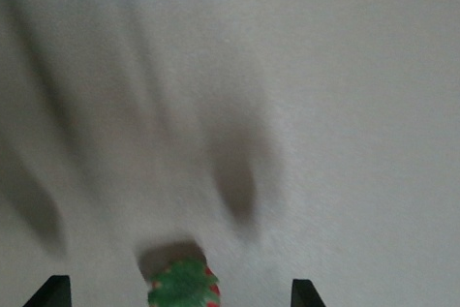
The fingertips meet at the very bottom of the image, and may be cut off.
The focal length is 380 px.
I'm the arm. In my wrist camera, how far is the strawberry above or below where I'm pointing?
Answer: Up: 0.2 cm
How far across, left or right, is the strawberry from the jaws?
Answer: Right: 0.1 cm
